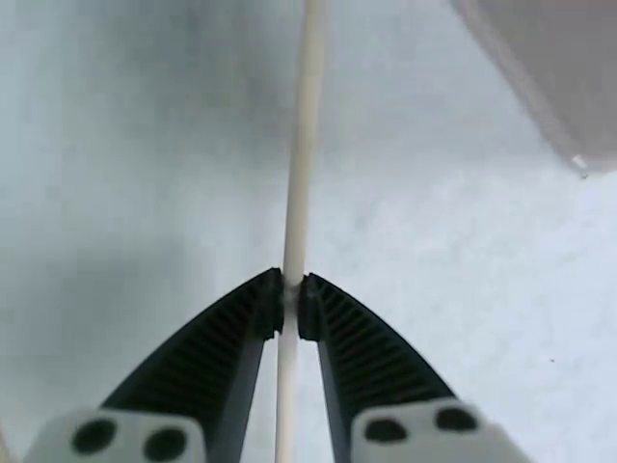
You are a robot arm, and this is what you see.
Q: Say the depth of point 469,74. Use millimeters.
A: 160 millimeters
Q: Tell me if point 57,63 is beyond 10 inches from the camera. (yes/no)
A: No
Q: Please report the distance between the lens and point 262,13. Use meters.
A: 0.155 meters
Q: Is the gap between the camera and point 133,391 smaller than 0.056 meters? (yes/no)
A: No
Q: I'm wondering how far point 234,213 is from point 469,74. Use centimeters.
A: 10.2 centimeters
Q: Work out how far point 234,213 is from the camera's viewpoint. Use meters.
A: 0.170 meters
